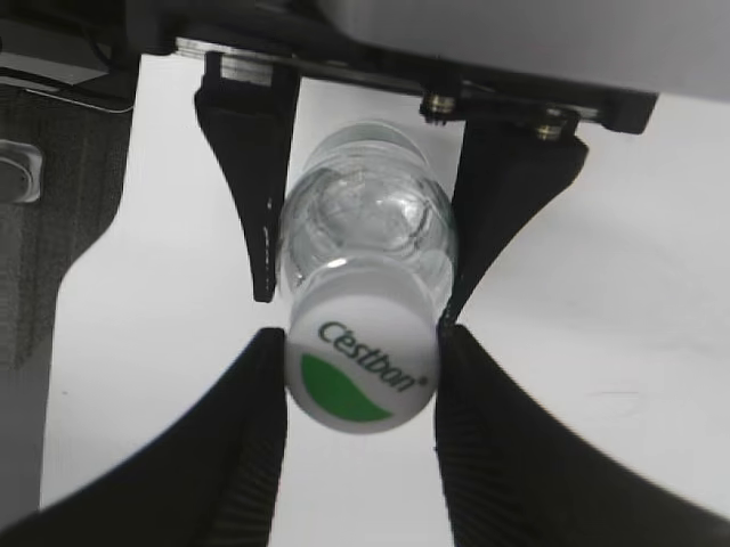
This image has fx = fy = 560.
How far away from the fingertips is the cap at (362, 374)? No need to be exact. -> I estimate 0.02m.
